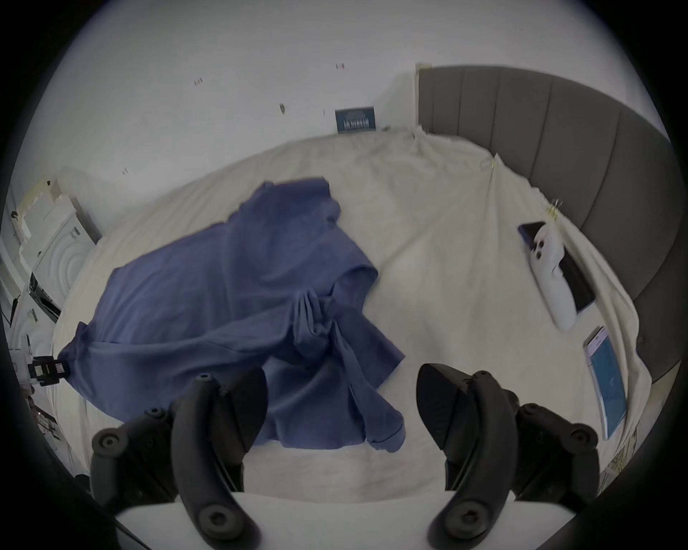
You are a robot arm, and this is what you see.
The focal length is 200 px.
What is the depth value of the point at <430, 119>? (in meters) I'd say 0.571m.
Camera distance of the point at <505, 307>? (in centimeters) 17.2cm.
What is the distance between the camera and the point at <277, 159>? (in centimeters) Looks like 58.1cm.
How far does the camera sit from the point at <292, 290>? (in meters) It's 0.210m away.
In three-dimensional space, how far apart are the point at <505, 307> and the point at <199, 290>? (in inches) approx 14.8in
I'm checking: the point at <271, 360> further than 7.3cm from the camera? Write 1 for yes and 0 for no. 1
